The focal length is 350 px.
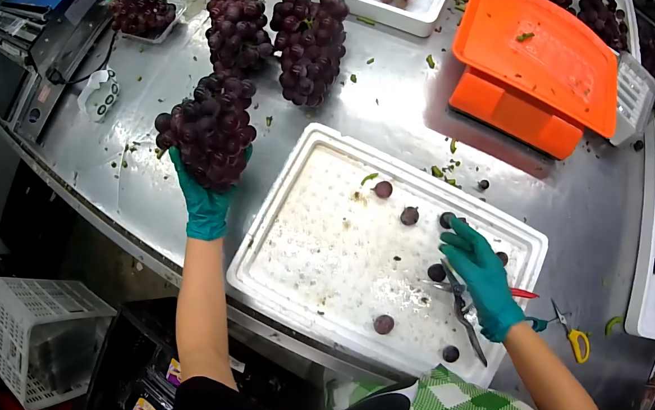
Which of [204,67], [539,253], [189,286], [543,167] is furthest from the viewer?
[204,67]

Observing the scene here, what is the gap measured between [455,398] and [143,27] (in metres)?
0.836

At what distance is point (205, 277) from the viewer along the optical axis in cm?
41.5

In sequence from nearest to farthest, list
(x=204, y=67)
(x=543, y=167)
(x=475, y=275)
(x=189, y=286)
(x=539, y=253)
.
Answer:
(x=475, y=275)
(x=189, y=286)
(x=539, y=253)
(x=543, y=167)
(x=204, y=67)

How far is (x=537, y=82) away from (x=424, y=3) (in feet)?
0.964

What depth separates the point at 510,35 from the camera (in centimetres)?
45.4

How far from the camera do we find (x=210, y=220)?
450 mm

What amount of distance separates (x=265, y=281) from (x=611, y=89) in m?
0.675

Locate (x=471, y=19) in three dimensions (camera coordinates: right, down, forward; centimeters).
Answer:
(22.7, -29.9, 46.2)

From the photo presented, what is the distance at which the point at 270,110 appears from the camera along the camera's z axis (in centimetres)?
58.4

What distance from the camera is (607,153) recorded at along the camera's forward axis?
1.764ft

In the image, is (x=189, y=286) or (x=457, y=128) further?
(x=457, y=128)

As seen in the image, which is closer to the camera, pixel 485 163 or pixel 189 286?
pixel 189 286

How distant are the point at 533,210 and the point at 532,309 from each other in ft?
0.563

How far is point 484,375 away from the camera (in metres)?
0.435

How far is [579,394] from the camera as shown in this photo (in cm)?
25.5

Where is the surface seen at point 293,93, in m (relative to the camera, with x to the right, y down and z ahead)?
(-0.052, -0.166, 0.496)

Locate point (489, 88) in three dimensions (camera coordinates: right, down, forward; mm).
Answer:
(254, -184, 480)

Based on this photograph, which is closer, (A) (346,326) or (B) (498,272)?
(B) (498,272)

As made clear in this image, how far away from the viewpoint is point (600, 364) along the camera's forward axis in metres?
0.455

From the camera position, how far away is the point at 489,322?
32.2 cm

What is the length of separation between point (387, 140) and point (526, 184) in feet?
0.843

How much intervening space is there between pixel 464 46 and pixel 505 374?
507 mm
